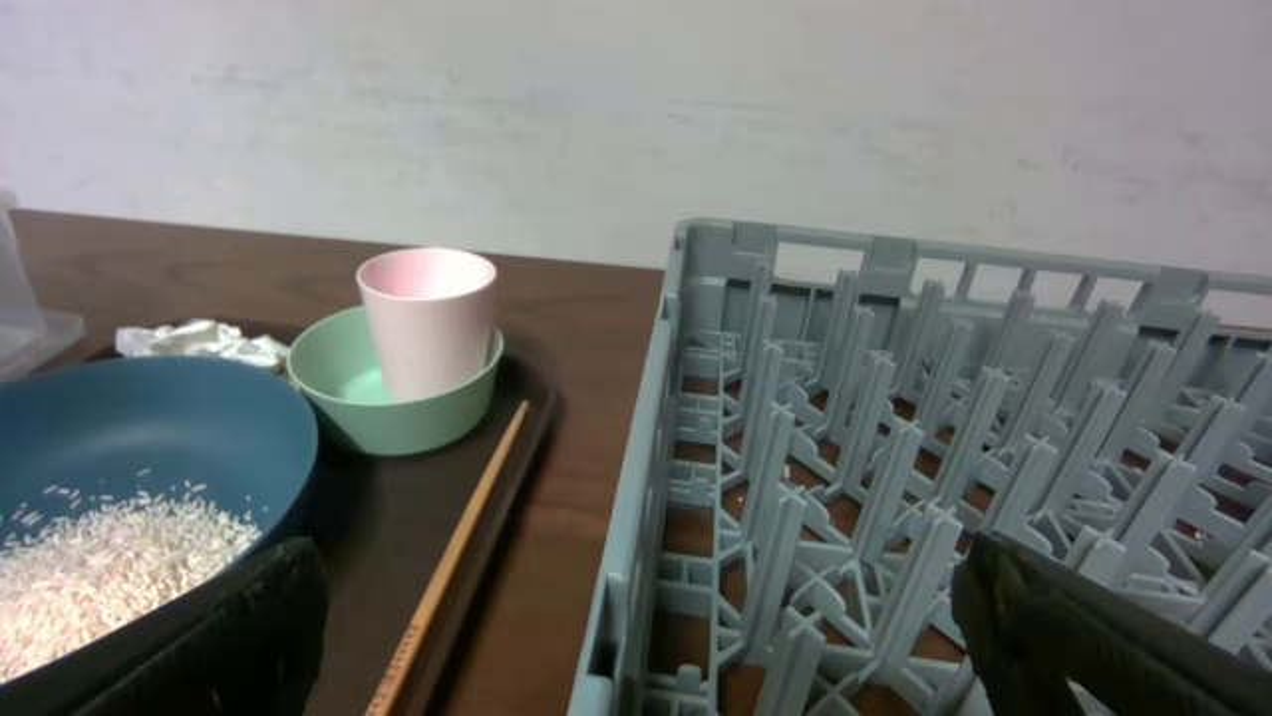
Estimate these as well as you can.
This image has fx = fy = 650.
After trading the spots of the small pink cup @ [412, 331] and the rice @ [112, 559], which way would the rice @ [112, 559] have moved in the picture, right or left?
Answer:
Right.
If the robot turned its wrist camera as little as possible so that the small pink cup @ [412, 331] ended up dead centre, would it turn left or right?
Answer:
Left.
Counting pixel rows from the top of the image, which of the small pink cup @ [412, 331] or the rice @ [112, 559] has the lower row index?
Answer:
The small pink cup.
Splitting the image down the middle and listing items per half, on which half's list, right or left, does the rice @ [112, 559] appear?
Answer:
Left.
